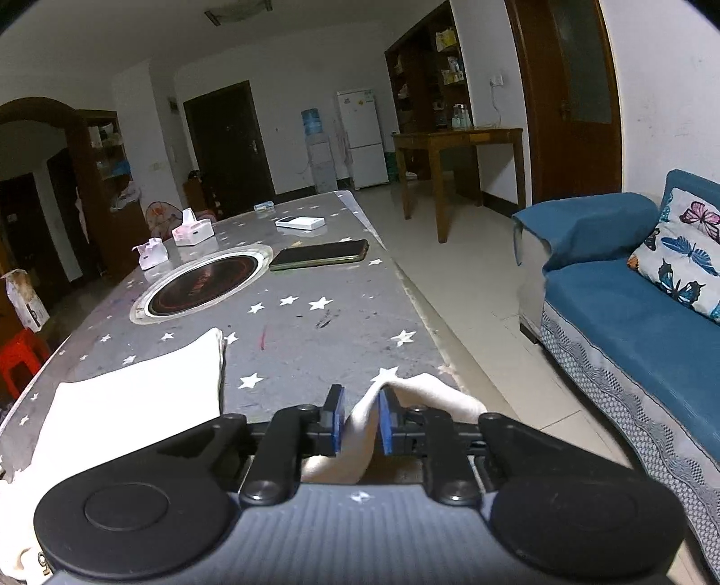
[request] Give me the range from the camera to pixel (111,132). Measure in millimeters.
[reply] about 2898mm
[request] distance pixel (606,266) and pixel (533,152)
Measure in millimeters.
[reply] about 1445mm
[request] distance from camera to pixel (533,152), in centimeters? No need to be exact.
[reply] about 195cm
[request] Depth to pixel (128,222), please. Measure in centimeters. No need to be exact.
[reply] about 331cm
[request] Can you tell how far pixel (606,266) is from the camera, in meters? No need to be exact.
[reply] about 0.93m
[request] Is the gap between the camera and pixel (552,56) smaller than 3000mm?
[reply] yes
